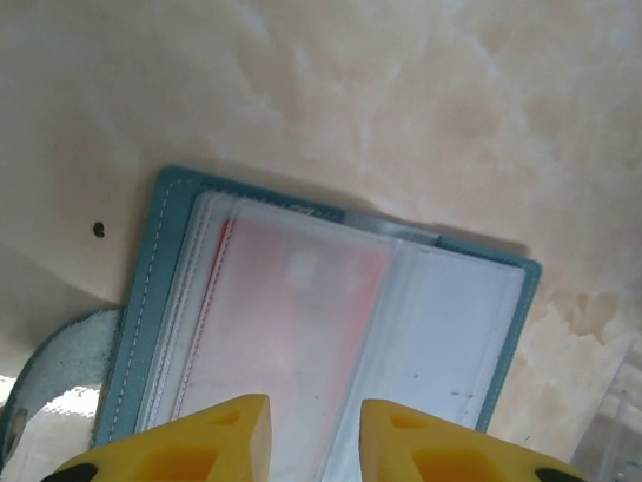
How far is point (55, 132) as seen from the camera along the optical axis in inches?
4.27

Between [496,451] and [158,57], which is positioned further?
[158,57]

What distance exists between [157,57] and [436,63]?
90 millimetres

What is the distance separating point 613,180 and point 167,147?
203 millimetres

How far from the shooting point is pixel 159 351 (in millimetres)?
126

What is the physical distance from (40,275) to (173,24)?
7.1 centimetres

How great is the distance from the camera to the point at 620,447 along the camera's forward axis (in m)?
0.290

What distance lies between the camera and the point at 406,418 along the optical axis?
81mm

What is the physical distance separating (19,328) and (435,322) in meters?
0.131

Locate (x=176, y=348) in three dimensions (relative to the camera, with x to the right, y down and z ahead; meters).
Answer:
(-0.040, 0.030, 0.127)

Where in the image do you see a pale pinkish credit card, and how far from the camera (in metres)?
(297, 329), 0.141 metres

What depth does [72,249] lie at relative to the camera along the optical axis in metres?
0.116

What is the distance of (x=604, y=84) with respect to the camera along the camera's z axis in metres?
0.201

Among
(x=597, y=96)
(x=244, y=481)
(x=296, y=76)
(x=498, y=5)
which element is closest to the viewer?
(x=244, y=481)

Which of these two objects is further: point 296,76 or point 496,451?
point 296,76

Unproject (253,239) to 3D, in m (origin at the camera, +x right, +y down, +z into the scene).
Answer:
(-0.019, 0.000, 0.133)

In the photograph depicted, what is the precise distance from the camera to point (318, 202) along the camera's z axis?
14.7 cm

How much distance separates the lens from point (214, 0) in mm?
119
